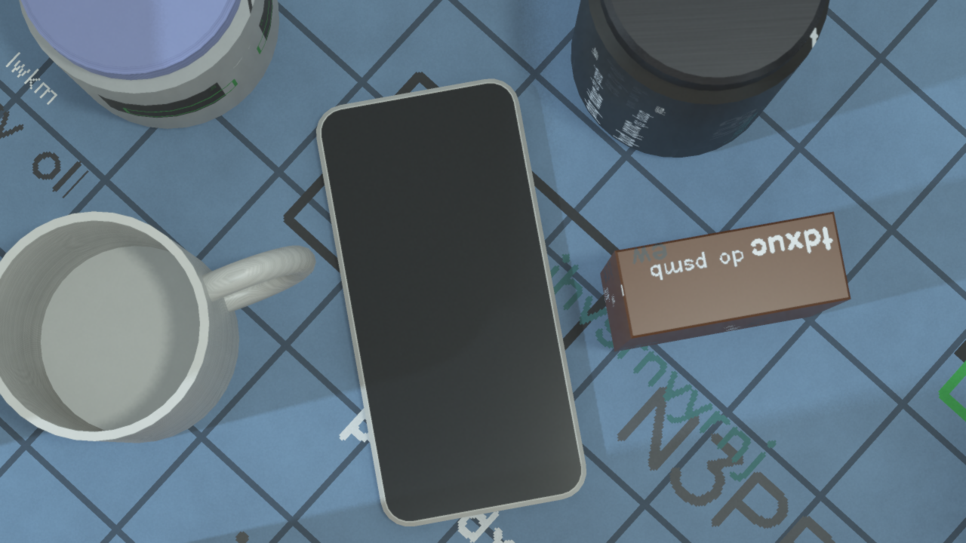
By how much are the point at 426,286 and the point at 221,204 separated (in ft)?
0.274

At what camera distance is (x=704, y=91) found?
68.8cm

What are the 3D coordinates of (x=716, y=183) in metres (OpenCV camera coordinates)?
(0.087, -0.033, 0.819)

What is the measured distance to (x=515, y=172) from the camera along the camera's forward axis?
81.1 centimetres

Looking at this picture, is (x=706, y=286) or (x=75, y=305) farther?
(x=75, y=305)

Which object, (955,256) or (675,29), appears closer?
(675,29)

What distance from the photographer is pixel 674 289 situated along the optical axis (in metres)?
0.724

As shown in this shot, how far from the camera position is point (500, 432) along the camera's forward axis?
80.2 centimetres

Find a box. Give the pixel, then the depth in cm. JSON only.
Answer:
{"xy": [724, 281], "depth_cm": 72.4}

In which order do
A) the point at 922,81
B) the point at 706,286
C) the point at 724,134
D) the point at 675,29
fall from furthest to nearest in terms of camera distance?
the point at 922,81 > the point at 724,134 > the point at 706,286 > the point at 675,29

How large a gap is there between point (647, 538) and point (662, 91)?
194 millimetres

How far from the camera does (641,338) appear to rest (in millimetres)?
734

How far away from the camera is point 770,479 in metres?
0.809

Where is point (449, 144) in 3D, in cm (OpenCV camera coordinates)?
(-1.2, -4.7, 81.2)

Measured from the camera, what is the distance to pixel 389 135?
81.2 centimetres

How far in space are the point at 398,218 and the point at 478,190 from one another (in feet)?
0.103

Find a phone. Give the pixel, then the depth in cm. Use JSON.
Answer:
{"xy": [450, 302], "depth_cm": 80.7}

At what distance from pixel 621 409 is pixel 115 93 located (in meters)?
0.220

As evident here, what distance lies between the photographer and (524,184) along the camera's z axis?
81.0cm
